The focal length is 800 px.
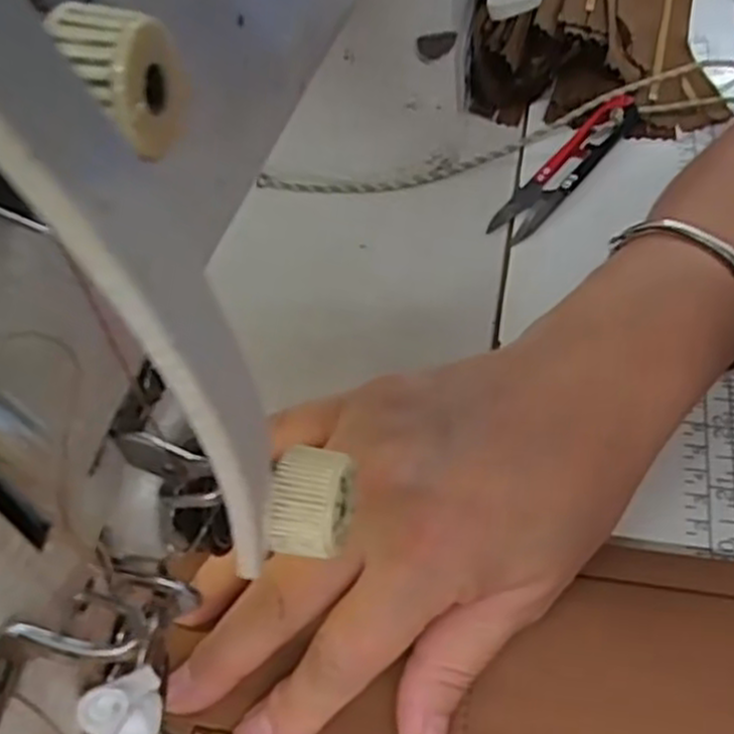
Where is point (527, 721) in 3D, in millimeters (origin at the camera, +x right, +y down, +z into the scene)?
(47, 104, 232)

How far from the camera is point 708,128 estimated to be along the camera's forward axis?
385mm

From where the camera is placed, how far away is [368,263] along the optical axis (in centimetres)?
36.0

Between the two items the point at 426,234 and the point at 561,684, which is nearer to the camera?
the point at 561,684

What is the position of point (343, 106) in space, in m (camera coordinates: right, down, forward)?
(-0.010, -0.115, 0.353)

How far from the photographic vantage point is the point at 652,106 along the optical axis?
1.266 feet

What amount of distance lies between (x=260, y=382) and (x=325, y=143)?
120mm

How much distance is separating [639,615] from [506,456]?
7.7 cm

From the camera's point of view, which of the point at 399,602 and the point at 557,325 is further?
the point at 557,325

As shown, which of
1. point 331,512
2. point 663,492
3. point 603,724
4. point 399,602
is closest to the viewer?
point 331,512

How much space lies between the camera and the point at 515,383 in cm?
23.1

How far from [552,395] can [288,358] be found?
5.30 inches

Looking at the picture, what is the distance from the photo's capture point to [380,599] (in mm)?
208

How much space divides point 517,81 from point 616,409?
0.234m

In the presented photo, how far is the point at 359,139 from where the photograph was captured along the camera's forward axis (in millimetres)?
366

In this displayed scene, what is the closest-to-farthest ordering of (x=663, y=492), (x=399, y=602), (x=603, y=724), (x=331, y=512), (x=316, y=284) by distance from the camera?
1. (x=331, y=512)
2. (x=399, y=602)
3. (x=603, y=724)
4. (x=663, y=492)
5. (x=316, y=284)

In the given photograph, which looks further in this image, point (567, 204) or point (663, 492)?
point (567, 204)

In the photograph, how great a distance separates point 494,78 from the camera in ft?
1.315

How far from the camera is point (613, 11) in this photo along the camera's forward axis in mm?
416

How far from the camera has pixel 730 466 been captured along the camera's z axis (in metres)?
0.279

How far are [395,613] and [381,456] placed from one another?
0.136 feet

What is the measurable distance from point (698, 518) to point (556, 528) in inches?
3.37

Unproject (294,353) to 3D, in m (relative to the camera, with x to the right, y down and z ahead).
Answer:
(-0.029, -0.005, 0.331)
